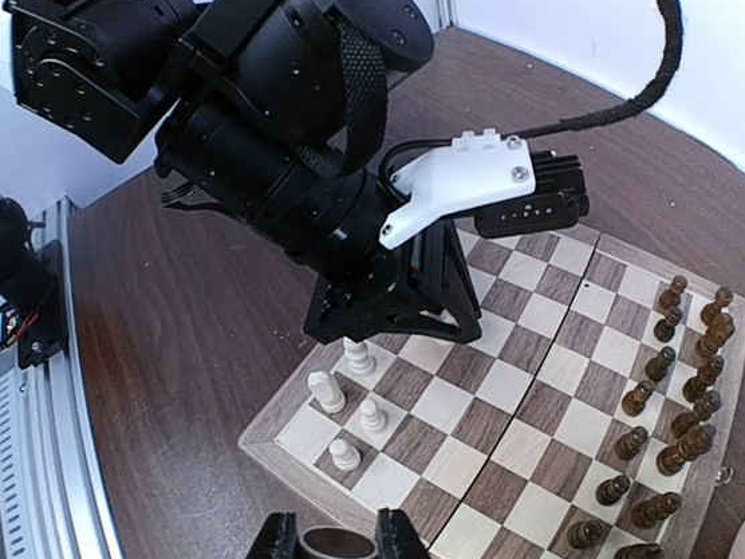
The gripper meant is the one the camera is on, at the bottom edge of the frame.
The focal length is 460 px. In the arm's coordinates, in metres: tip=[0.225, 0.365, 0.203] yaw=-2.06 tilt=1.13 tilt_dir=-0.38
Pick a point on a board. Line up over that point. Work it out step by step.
Board: pixel (492, 453)
Spot straight below the gripper: (335, 533)
Error right in the image ≈ 0.058 m
Error up in the image ≈ 0.068 m
Image right, in the arm's axes = (cos(yaw), sin(yaw)) = (cos(-2.06), sin(-2.06)) = (-0.470, -0.883)
Image up, in the arm's axes = (-sin(yaw), cos(yaw)) = (0.883, -0.470)
Move = error right × image right + error up × image up = 0.058 × (-0.470, -0.883) + 0.068 × (0.883, -0.470) = (0.033, -0.083) m
Target = tip + move = (0.225, 0.365) + (0.033, -0.083) = (0.258, 0.282) m
Distance to move = √(0.033² + (-0.083)²) = 0.089 m
Lined up before moving (within 0.02 m)? 0.089 ≥ 0.02, so no
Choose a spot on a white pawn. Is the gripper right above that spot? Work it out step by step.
White pawn: pixel (343, 453)
Spot straight below the gripper: (335, 533)
Error right in the image ≈ -0.028 m
Error up in the image ≈ 0.074 m
Image right, in the arm's axes = (cos(yaw), sin(yaw)) = (cos(-2.06), sin(-2.06)) = (-0.470, -0.883)
Image up, in the arm's axes = (-sin(yaw), cos(yaw)) = (0.883, -0.470)
Move = error right × image right + error up × image up = -0.028 × (-0.470, -0.883) + 0.074 × (0.883, -0.470) = (0.079, -0.010) m
Target = tip + move = (0.225, 0.365) + (0.079, -0.010) = (0.304, 0.355) m
Distance to move = √(0.079² + (-0.010)²) = 0.080 m
Lined up (within 0.02 m)? 0.080 ≥ 0.02, so no
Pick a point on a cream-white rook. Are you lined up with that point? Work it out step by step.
Cream-white rook: pixel (362, 361)
Spot straight below the gripper: (335, 533)
Error right in the image ≈ -0.015 m, ignoring height (the point only appears right of the landing spot because of the viewpoint)
Error up in the image ≈ 0.136 m
Image right, in the arm's axes = (cos(yaw), sin(yaw)) = (cos(-2.06), sin(-2.06)) = (-0.470, -0.883)
Image up, in the arm's axes = (-sin(yaw), cos(yaw)) = (0.883, -0.470)
Move = error right × image right + error up × image up = -0.015 × (-0.470, -0.883) + 0.136 × (0.883, -0.470) = (0.127, -0.051) m
Target = tip + move = (0.225, 0.365) + (0.127, -0.051) = (0.352, 0.314) m
Distance to move = √(0.127² + (-0.051)²) = 0.137 m
Lined up (within 0.02 m)? 0.137 ≥ 0.02, so no
